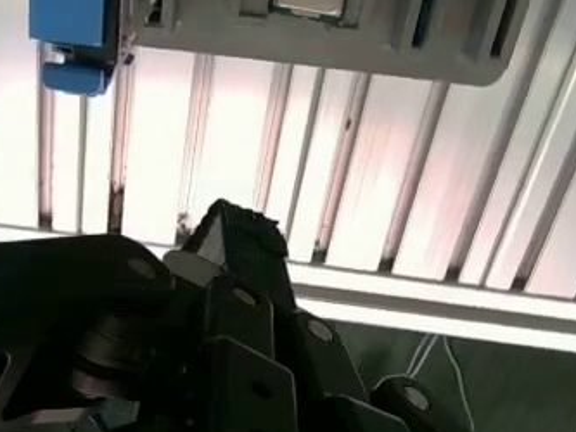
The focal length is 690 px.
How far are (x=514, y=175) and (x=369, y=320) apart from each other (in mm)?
117

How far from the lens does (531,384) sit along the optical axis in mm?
1547

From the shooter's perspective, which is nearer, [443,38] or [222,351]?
[222,351]

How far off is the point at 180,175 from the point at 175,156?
0.038 ft

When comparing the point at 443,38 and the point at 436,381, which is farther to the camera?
the point at 436,381

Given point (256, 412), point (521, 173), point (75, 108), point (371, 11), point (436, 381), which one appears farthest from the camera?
point (436, 381)

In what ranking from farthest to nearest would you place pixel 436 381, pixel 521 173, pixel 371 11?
1. pixel 436 381
2. pixel 521 173
3. pixel 371 11

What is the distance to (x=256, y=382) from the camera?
9.3 centimetres

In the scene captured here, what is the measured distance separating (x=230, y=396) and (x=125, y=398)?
1.08 inches

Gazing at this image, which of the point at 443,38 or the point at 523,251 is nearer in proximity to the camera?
the point at 443,38

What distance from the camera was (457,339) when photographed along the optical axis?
148.1 cm

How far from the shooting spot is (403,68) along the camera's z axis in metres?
0.35

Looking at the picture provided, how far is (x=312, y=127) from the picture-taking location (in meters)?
0.37

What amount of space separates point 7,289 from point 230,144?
0.947ft

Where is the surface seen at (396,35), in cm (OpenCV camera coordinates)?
(4.9, -8.2, 33.4)

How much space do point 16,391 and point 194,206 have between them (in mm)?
295

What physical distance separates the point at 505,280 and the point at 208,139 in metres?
0.19

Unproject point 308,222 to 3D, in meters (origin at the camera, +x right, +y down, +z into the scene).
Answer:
(0.011, 0.004, 0.396)

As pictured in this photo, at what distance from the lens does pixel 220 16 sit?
335 mm

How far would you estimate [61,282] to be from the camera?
0.10 m

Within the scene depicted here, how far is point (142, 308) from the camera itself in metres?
0.11

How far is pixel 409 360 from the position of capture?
1495 mm

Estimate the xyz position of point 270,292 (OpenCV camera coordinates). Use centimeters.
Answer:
(-0.4, 1.6, 13.8)
